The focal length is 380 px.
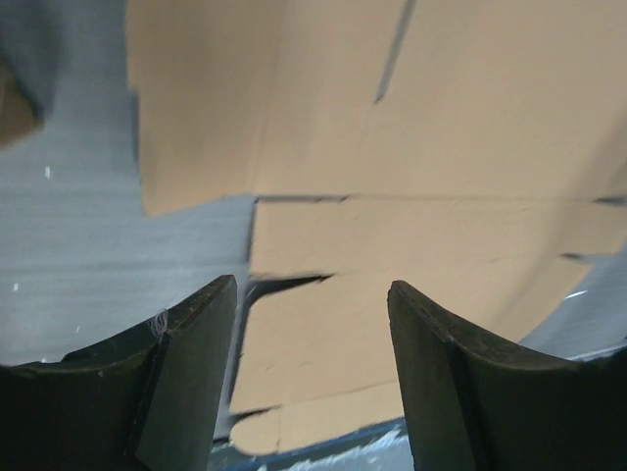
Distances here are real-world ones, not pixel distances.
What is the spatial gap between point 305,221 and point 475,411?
183 mm

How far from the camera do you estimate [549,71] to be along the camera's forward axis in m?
0.236

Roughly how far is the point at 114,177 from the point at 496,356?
0.180m

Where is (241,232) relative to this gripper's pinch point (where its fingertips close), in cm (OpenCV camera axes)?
(-4.1, -2.0, 8.2)

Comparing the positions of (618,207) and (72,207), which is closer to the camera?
(72,207)

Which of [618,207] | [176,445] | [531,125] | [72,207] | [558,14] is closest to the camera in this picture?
[176,445]

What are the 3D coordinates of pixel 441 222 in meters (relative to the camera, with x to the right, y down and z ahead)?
(0.096, -0.011, 0.289)

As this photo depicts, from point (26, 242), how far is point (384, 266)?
0.228m

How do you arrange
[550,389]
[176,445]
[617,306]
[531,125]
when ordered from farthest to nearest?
[617,306], [531,125], [176,445], [550,389]

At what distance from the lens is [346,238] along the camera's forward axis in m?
0.266

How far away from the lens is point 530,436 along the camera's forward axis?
0.186 feet

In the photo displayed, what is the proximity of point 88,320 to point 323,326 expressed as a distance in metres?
0.171

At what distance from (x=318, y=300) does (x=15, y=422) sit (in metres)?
0.256

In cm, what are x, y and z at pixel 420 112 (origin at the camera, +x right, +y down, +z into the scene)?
(6.2, -7.2, 22.2)

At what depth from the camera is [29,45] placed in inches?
5.63

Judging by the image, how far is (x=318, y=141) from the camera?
21.1 centimetres

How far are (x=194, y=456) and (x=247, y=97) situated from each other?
15.0 cm

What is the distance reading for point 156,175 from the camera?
19.1cm

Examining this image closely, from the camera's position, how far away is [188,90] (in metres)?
0.173

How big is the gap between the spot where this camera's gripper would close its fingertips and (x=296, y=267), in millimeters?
117

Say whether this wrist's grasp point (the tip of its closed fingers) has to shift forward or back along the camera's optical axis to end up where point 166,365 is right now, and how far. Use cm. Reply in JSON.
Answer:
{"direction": "back", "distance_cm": 6.8}

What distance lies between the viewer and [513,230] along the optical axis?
330 mm

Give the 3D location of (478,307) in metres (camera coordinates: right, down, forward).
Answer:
(0.172, 0.073, 0.398)

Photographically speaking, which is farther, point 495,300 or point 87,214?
point 495,300

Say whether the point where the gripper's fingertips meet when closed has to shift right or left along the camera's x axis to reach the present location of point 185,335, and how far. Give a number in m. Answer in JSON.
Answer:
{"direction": "left", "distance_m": 0.029}

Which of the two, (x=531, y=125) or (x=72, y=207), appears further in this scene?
(x=531, y=125)

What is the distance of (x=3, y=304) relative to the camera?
0.204 m
